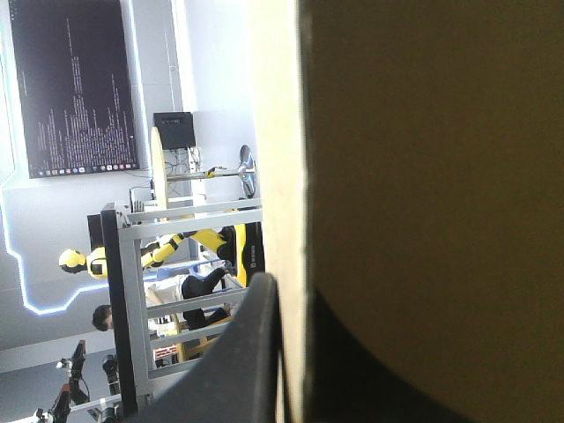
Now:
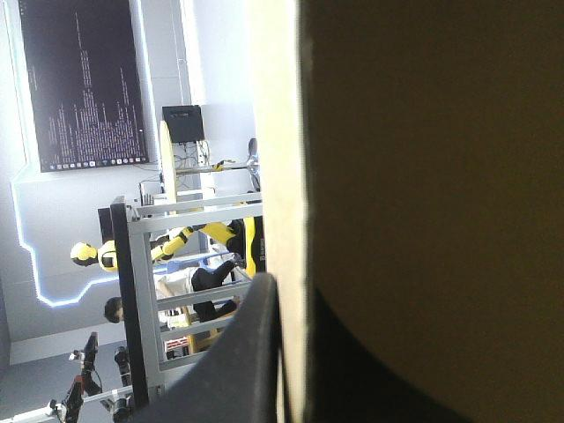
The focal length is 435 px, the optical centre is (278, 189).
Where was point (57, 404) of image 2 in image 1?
[44, 414]
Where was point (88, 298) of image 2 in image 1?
[76, 306]
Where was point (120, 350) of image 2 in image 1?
[108, 358]
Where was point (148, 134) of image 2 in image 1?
[139, 140]
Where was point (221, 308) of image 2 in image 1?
[211, 316]
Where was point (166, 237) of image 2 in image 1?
[157, 244]
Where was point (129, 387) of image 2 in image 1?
[118, 395]
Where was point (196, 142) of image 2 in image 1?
[187, 148]
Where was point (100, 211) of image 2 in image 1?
[89, 217]
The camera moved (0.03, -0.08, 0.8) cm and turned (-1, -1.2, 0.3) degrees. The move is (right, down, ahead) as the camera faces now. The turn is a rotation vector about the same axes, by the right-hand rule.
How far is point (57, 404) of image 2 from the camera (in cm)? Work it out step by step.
Same point in image 1: (44, 414)
Lens distortion: small
With the camera's turn undone = (44, 414) rotated by (1, 1.2, -0.3) degrees = (59, 403)
Disparity in x = 59 - 57 = 2 px, too small to triangulate
Depth by eye: about 164.6 cm
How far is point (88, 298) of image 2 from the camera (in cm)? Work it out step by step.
Same point in image 1: (76, 306)
Lens distortion: small
With the camera's turn undone = (76, 306) rotated by (1, 1.2, -0.3) degrees = (88, 298)
Disparity in x = 88 - 88 = 0 px, too small to triangulate
Depth by eye: about 561.8 cm
